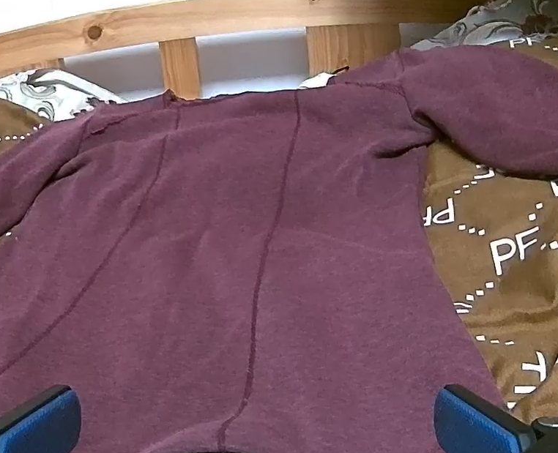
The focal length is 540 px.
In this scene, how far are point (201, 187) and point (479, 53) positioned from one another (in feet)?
0.89

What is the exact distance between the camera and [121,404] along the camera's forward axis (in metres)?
0.26

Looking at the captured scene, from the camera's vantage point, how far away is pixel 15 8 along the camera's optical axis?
0.70 m

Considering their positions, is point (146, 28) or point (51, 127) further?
point (146, 28)

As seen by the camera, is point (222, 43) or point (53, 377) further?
point (222, 43)

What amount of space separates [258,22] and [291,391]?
1.718 feet

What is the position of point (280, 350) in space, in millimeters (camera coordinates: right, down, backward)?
(1, 65, -284)

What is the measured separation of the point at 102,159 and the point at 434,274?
33.4 centimetres

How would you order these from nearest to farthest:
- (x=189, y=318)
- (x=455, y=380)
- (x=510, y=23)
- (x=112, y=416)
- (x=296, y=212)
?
1. (x=455, y=380)
2. (x=112, y=416)
3. (x=189, y=318)
4. (x=296, y=212)
5. (x=510, y=23)

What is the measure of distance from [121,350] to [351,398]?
136 mm

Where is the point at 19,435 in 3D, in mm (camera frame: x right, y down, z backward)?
(-49, 39, -91)

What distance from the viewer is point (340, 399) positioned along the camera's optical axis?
0.25 m

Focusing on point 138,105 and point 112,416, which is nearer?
point 112,416

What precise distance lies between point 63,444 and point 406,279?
0.23 meters

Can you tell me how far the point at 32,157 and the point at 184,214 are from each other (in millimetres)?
198

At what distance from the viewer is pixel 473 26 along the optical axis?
543 millimetres

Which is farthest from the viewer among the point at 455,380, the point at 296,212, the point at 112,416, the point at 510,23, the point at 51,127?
the point at 51,127

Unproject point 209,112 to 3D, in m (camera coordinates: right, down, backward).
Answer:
(-0.068, -0.113, -0.534)

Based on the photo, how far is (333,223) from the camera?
38.4 centimetres

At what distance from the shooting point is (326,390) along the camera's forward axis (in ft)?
0.83

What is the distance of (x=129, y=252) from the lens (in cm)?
39.5

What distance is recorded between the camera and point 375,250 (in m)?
0.34

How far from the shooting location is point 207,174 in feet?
1.51
